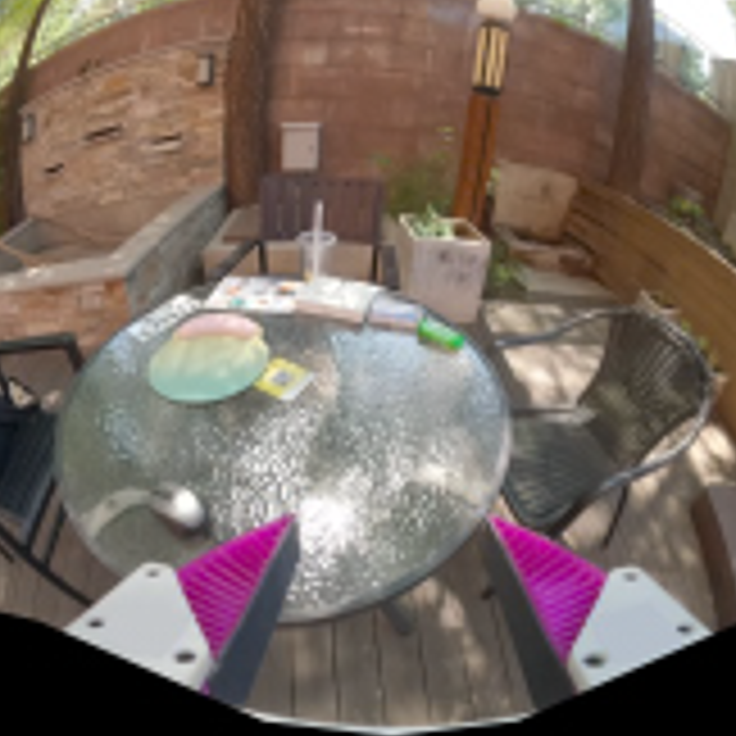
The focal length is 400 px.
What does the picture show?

A gripper with magenta-sided fingers faces a round glass patio table holding a few items, with chairs, a planter and walls around it.

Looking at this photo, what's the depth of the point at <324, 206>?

1.5 meters

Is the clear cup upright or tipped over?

The clear cup is upright.

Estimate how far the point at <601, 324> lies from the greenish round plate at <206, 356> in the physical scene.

2.7 meters

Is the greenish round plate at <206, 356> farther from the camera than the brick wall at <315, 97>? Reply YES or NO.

NO

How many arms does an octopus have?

An octopus has eight arms.

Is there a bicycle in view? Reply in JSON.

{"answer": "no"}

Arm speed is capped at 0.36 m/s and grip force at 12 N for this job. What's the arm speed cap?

0.36 m/s

